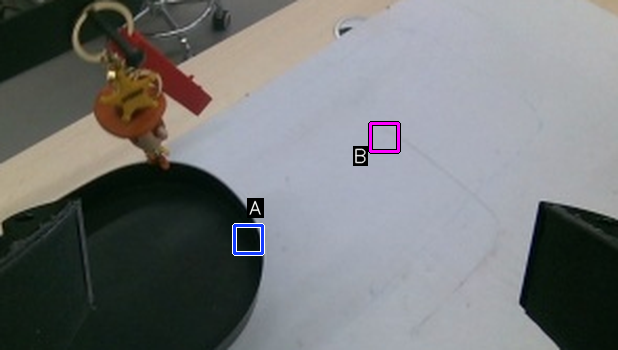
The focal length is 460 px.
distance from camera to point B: 41.3 cm
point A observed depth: 32.9 cm
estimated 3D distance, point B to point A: 16.0 cm
